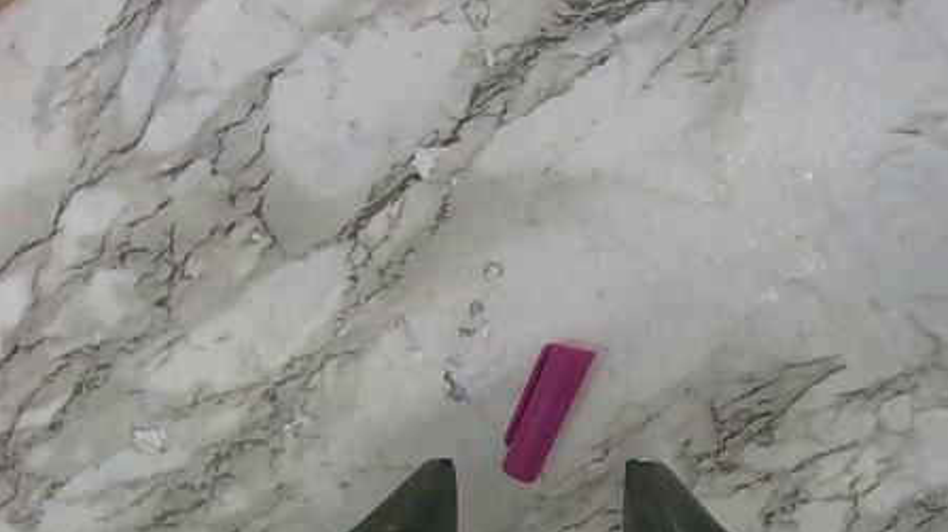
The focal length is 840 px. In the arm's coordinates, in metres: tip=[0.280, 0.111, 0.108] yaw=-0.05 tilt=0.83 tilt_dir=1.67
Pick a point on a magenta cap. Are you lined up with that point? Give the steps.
Magenta cap: pixel (563, 365)
Spot straight below the gripper: (600, 418)
Offset right in the picture ~ -0.010 m
Offset up in the picture ~ 0.016 m
Picture right, in the arm's axes = (cos(yaw), sin(yaw)) = (cos(-0.05), sin(-0.05)) = (0.999, -0.050)
Picture up, in the arm's axes = (-sin(yaw), cos(yaw)) = (0.050, 0.999)
Move = offset right * picture right + offset up * picture up = -0.010 * (0.999, -0.050) + 0.016 * (0.050, 0.999) = (-0.009, 0.016) m
Target = tip + move = (0.280, 0.111) + (-0.009, 0.016) = (0.271, 0.127) m
Length of the move = sqrt((-0.009)**2 + 0.016**2) = 0.018 m
Lined up (within 0.02 m)? 0.018 < 0.02, so yes
